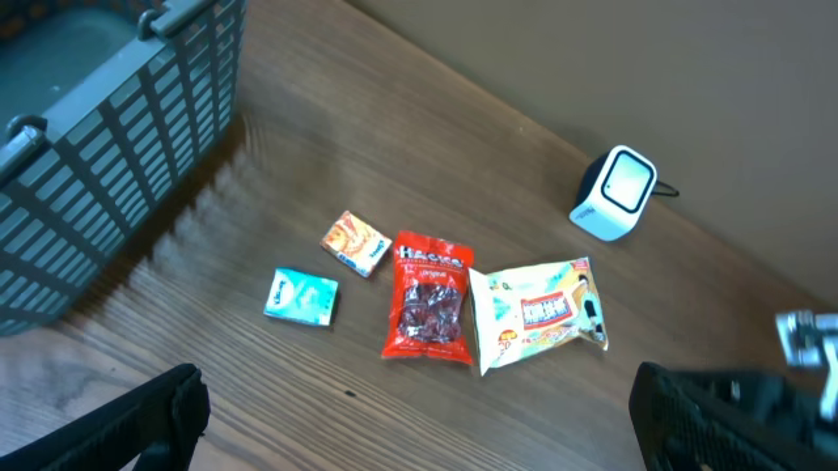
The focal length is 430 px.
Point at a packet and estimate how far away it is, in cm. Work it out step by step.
Position in the image: (537, 306)
Edge pixels: (532, 266), (543, 349)
Span in pixels = sqrt((543 - 532)^2 + (349 - 266)^2) = 84 px
True span ≈ 11.4 cm
Distance from the camera = focal length * true span / span in pixels = 430 * 11.4 / 84 = 58.4 cm
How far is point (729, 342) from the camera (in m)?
0.70
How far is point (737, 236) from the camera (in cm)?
77.0
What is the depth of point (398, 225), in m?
0.58
